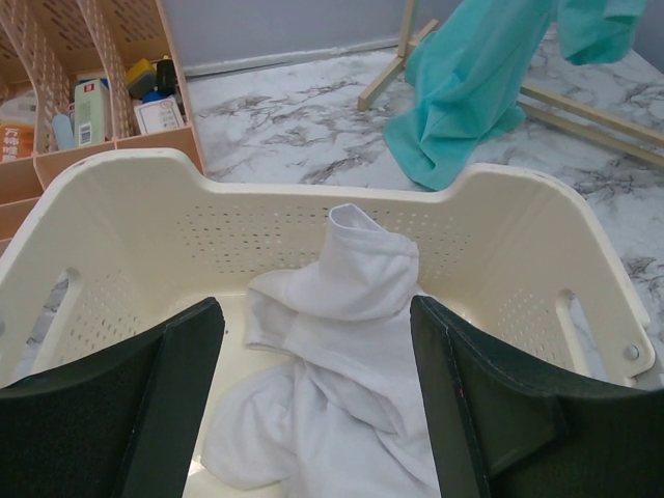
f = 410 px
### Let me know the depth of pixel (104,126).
47.0 centimetres.

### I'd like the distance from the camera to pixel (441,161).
55.2 centimetres.

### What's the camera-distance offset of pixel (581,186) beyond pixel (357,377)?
23.0 centimetres.

